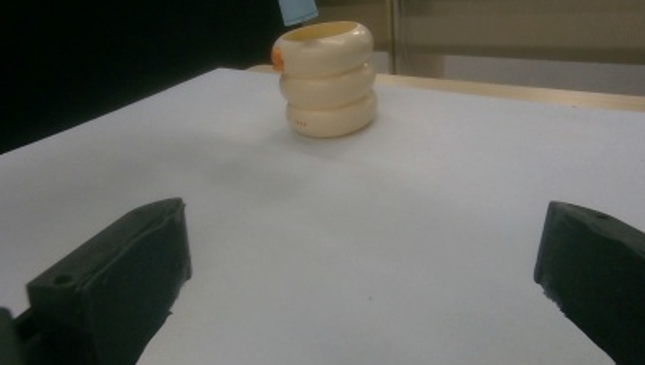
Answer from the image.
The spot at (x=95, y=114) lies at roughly 57.8 centimeters from the camera.
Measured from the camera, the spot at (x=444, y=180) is 28.7 centimeters away.
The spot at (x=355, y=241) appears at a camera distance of 24.4 centimeters.
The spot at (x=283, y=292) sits 21.7 centimeters from the camera.
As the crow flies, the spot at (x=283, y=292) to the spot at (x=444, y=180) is 15.8 centimeters.
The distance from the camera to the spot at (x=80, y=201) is 34.5 centimeters.
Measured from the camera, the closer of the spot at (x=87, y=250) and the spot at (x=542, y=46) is the spot at (x=87, y=250).
